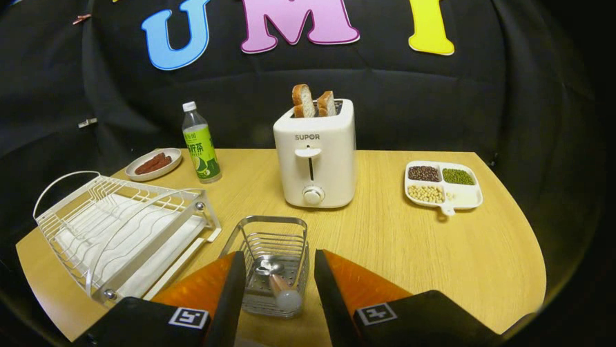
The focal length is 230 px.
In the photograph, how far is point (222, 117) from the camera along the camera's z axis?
697 mm

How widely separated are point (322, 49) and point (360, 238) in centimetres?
55.8

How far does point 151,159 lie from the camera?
2.043ft

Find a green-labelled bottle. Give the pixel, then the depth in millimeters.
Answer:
(200,144), 452 millimeters

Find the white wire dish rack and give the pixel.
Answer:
(123, 236)

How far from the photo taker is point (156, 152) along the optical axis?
0.669 meters

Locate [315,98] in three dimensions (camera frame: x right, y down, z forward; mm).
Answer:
(25, -250, 630)

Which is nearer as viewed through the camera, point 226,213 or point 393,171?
point 226,213

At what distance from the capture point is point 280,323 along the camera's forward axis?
7.94 inches

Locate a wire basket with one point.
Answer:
(271,243)

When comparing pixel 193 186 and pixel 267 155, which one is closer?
pixel 193 186

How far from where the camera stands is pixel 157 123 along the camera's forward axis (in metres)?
0.744

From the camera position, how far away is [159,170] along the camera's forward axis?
530mm

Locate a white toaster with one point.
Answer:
[315,161]

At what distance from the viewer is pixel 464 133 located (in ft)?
2.042

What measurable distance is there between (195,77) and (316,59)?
408 millimetres

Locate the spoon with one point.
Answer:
(280, 287)

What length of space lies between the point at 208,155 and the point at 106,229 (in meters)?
0.309

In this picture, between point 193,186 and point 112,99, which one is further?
point 112,99

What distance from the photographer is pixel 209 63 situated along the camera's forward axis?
1.950 feet

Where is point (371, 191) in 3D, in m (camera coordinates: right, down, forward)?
(0.123, 0.040, 0.428)

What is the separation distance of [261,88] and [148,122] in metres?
0.541
